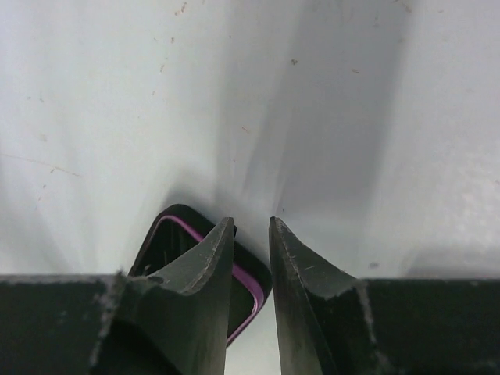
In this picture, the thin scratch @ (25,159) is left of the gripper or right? Left.
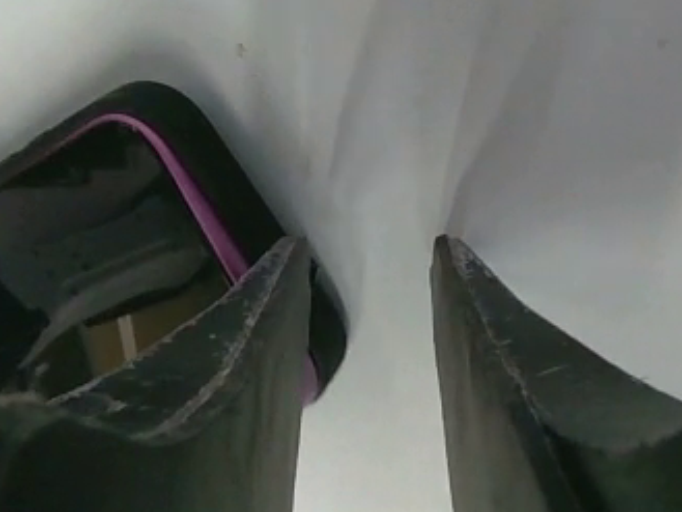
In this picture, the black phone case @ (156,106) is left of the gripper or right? Left.
